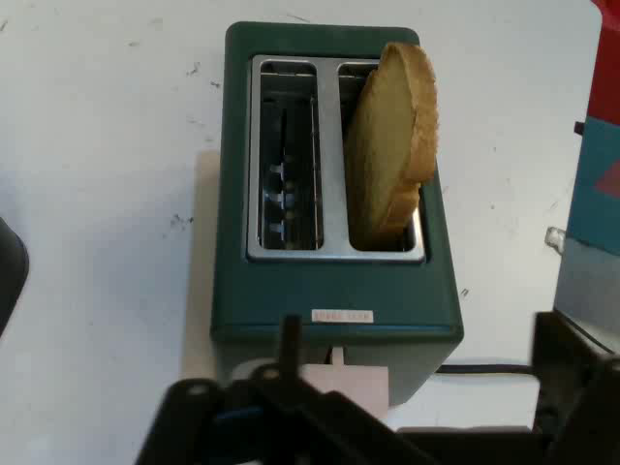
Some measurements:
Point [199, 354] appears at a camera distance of 16.9 inches.
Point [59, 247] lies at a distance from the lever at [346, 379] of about 11.2 inches.
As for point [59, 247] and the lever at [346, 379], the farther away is point [59, 247].
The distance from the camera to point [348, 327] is 11.0 inches.
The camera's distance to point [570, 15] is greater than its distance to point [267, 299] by 13.7 inches.
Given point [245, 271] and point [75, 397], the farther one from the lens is point [75, 397].
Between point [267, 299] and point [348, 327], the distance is 1.6 inches.
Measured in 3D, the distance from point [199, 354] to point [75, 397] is 3.4 inches.
